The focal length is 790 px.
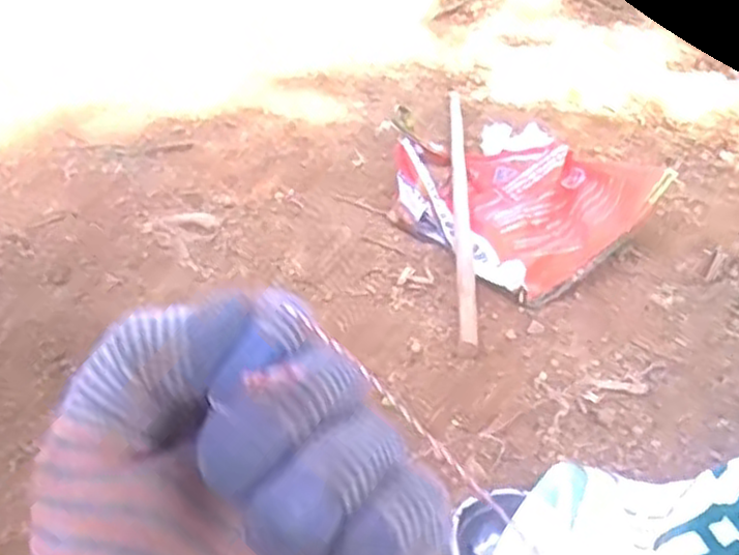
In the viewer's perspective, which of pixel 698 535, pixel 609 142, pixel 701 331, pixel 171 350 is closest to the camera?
pixel 171 350

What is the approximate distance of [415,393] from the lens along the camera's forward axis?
1.236 m

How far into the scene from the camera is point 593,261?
4.999 feet

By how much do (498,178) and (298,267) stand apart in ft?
2.059

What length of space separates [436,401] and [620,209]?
69.7 centimetres

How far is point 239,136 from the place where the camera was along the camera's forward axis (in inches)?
74.25

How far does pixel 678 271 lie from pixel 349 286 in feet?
2.477

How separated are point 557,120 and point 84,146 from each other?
1343mm

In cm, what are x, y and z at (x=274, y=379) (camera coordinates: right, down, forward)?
(-2.1, 2.3, 17.8)

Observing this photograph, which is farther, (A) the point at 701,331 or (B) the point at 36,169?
(B) the point at 36,169

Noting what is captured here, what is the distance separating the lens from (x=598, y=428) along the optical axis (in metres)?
1.217

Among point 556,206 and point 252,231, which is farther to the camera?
point 556,206

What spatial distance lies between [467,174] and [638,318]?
22.19 inches

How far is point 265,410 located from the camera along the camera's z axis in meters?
0.171

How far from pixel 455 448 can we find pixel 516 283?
15.55 inches

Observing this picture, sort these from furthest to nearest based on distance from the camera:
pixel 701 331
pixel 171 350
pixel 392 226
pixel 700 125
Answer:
pixel 700 125 > pixel 392 226 > pixel 701 331 > pixel 171 350

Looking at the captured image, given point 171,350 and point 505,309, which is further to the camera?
point 505,309

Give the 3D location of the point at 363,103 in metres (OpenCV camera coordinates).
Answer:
(-0.016, -0.492, 2.234)

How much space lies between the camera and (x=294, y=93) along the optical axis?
221.6 cm

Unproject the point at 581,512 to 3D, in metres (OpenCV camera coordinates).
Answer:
(0.108, 0.120, 0.405)

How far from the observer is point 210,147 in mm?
1813

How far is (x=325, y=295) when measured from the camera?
4.553ft

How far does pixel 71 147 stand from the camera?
5.755ft
